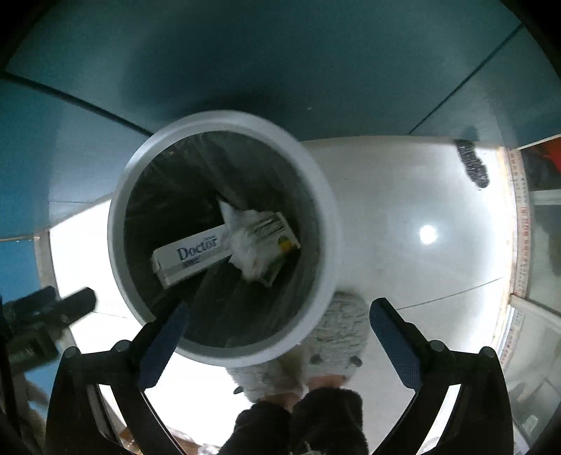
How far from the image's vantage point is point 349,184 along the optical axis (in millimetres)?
378

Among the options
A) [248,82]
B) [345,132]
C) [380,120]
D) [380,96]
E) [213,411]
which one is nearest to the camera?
[248,82]

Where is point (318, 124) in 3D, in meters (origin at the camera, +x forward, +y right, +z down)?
(0.254, 0.050, -0.147)

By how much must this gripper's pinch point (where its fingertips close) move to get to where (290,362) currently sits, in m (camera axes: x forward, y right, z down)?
(0.287, 0.022, 0.235)

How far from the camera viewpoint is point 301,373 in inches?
16.28

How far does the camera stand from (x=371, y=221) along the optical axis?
1.248ft

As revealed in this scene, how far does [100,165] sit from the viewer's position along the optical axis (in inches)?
8.45

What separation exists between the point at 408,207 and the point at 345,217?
0.432 ft

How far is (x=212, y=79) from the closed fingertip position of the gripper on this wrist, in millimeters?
168

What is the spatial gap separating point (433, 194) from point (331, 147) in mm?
230

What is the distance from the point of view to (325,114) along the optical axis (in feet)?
0.741

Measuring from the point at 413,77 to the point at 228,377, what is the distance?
2.128 feet

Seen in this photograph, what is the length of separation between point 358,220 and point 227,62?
1.112ft

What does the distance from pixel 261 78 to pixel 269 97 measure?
3.5 centimetres

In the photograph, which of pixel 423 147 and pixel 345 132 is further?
pixel 423 147

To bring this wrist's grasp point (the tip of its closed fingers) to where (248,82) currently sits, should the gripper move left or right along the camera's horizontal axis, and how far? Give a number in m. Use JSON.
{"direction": "left", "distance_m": 0.027}

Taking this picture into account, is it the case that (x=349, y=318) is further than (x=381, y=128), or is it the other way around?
(x=349, y=318)

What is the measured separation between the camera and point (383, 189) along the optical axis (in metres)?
0.370

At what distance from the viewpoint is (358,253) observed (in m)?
0.390

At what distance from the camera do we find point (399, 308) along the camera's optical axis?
388mm

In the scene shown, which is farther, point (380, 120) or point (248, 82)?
point (380, 120)

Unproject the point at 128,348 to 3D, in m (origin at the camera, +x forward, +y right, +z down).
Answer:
(0.060, -0.058, 0.042)

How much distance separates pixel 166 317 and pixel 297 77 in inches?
7.56

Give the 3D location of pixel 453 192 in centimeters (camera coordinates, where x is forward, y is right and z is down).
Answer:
(34.5, 36.8, -9.5)

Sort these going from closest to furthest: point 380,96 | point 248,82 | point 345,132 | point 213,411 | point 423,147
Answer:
1. point 248,82
2. point 380,96
3. point 345,132
4. point 423,147
5. point 213,411

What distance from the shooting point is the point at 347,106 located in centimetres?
20.4

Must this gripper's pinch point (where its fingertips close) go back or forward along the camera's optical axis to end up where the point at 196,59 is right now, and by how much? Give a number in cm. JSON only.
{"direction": "back", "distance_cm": 2.8}
